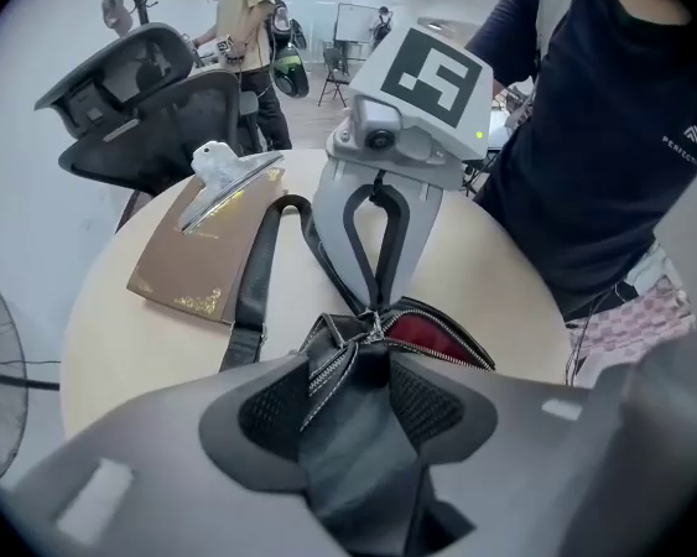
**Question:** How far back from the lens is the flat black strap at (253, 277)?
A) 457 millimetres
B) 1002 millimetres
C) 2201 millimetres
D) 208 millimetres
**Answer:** D

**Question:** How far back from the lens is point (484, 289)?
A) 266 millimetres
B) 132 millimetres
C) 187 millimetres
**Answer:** A

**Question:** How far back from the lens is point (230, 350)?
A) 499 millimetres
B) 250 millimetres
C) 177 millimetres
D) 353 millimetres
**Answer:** C

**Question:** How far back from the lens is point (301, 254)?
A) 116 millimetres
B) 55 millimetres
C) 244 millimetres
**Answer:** C

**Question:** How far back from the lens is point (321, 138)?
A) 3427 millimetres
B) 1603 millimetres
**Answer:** B

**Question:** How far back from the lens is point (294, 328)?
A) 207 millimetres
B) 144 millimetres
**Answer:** A

